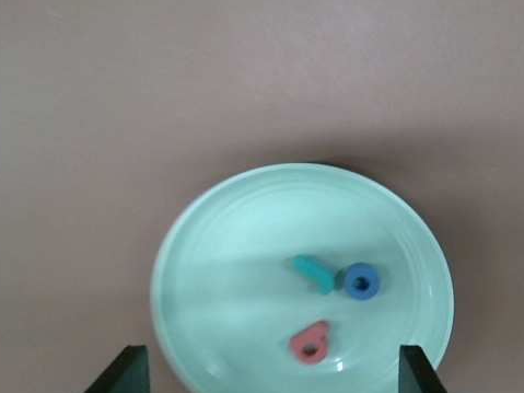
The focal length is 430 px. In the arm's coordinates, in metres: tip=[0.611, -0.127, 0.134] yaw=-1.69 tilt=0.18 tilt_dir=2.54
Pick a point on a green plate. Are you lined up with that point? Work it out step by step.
Green plate: pixel (201, 288)
Where the gripper would land: (302, 240)
Offset right in the image ≈ -0.070 m
Offset up in the image ≈ -0.034 m
Image right, in the arm's axes = (cos(yaw), sin(yaw)) = (cos(-1.69), sin(-1.69)) = (-0.119, -0.993)
Image up, in the arm's axes = (-sin(yaw), cos(yaw)) = (0.993, -0.119)
Move = offset right × image right + offset up × image up = -0.070 × (-0.119, -0.993) + (-0.034) × (0.993, -0.119) = (-0.025, 0.074) m
New position = tip + move = (0.611, -0.127) + (-0.025, 0.074) = (0.586, -0.053) m
Length of the move = √((-0.025)² + 0.074²) = 0.078 m
Lined up (within 0.02 m)? 0.078 ≥ 0.02, so no
